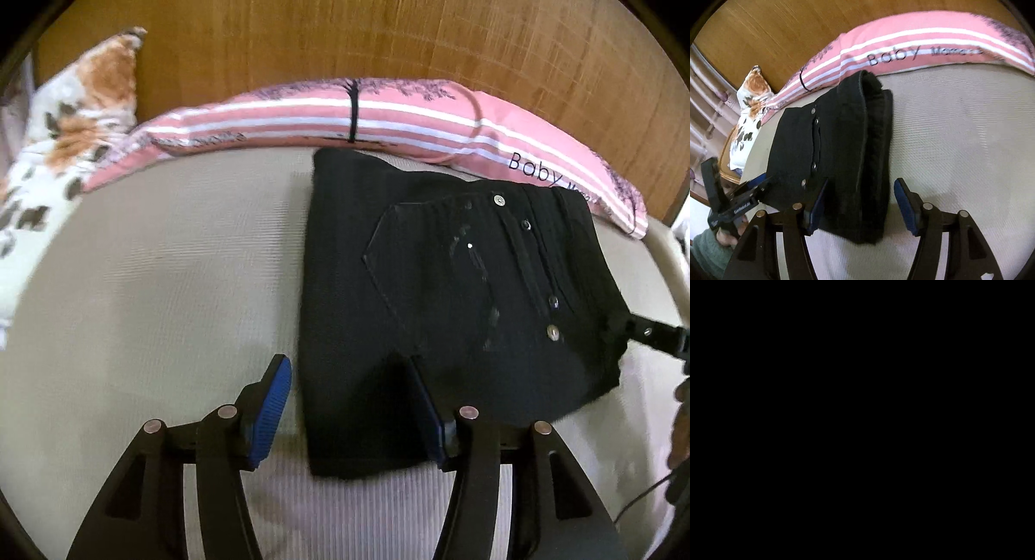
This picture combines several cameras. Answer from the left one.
[request] If I'm looking through this camera, how far away is the spot at [540, 133]?
[reply] About 23.2 centimeters.
[request] If I'm looking through this camera, how far away is the beige mattress at [164, 281]?
[reply] About 16.1 centimeters.
[request] If I'm looking through this camera, how far away is the black pants at [453, 293]?
[reply] About 14.7 centimeters.
[request] If I'm looking through this camera, how far away is the pink striped pillow at [387, 116]?
[reply] About 23.1 centimeters.
